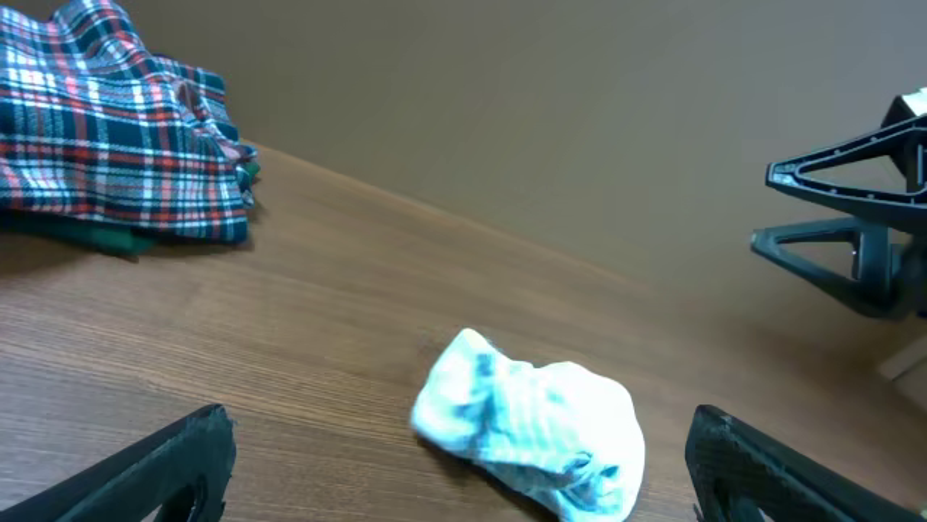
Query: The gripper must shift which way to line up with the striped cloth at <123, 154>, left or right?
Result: left
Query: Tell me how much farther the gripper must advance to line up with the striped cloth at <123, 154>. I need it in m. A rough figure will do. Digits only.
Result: 0.24
